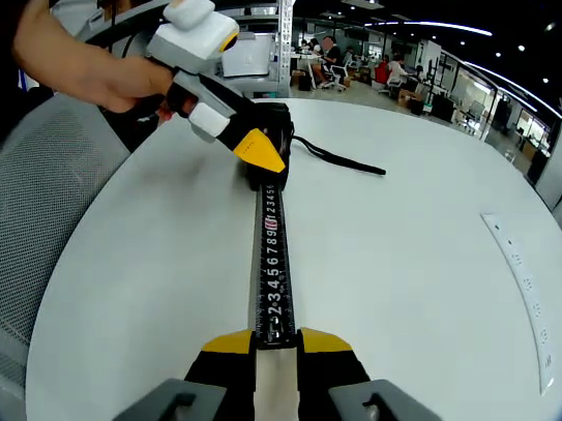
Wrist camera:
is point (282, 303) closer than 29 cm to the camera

Yes.

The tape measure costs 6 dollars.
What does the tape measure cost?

6 dollars

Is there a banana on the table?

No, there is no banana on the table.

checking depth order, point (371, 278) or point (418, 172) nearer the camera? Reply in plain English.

point (371, 278)

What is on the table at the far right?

It is a white ruler.

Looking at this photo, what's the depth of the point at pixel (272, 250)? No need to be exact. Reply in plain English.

About 16 cm.

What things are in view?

Tape measure, white ruler, white table, grippers, chairs, people

